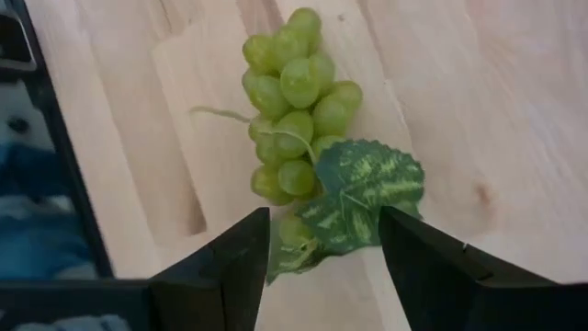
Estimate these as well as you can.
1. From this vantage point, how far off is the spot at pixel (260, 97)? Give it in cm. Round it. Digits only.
13
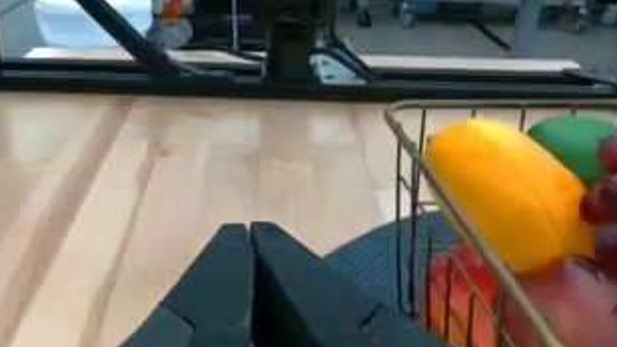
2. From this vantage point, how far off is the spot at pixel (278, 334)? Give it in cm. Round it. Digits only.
8
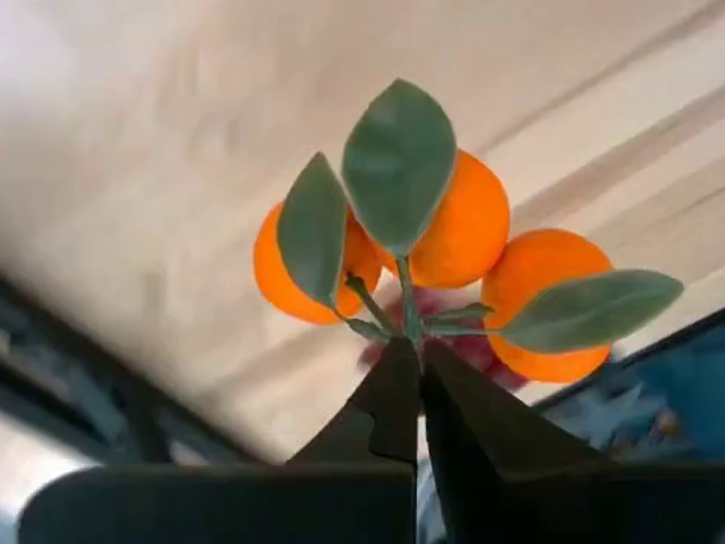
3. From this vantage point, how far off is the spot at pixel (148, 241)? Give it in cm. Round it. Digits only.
27
